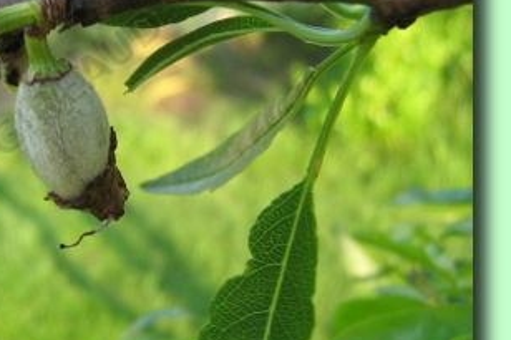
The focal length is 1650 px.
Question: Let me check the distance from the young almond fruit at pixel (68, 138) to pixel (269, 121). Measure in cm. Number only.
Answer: 4.1

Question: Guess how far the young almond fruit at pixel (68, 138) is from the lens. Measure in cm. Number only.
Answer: 18.7

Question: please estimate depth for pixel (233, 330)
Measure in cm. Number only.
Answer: 23.7

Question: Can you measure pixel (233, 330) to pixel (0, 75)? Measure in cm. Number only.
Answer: 6.3

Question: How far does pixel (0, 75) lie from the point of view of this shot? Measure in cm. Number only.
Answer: 19.6

